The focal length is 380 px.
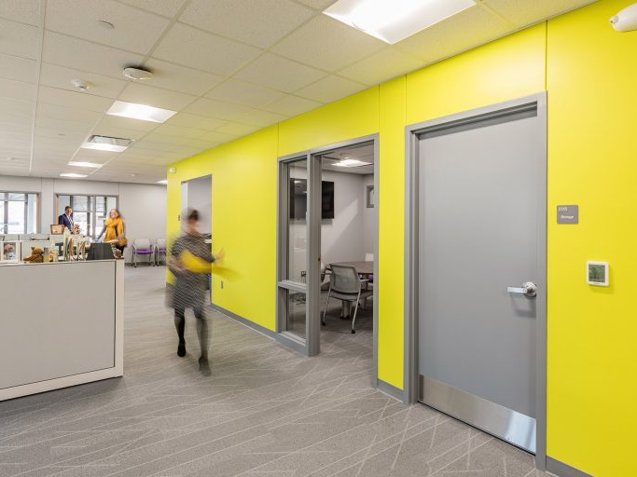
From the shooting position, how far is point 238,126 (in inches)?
182

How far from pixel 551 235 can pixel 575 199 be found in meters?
0.23

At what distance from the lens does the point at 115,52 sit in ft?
8.57

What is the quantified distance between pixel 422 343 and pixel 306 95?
2.39 metres

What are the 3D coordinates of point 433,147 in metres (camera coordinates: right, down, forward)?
(0.87, -0.69, 2.85)

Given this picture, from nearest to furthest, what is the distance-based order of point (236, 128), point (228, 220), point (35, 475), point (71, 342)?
point (35, 475) < point (71, 342) < point (236, 128) < point (228, 220)

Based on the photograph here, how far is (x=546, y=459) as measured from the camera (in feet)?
7.02

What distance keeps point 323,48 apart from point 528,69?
1.28 metres

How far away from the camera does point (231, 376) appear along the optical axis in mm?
3419

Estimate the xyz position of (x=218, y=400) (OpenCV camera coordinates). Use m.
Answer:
(-0.78, 1.26, 2.96)

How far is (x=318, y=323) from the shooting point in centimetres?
404

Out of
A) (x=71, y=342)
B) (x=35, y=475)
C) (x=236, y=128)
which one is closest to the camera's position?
(x=35, y=475)

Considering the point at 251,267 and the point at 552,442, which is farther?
the point at 251,267

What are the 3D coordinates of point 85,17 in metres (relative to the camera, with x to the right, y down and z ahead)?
(-1.32, -1.26, 2.15)

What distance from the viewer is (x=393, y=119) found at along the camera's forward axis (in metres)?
3.07

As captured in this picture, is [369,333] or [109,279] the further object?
[369,333]

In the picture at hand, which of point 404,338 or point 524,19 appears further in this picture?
point 404,338

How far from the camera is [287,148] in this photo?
4290 millimetres

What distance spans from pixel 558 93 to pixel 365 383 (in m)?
2.56

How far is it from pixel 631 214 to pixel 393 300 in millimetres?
1665

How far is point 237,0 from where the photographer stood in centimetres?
200

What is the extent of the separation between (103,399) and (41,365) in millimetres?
622

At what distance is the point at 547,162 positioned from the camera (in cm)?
216
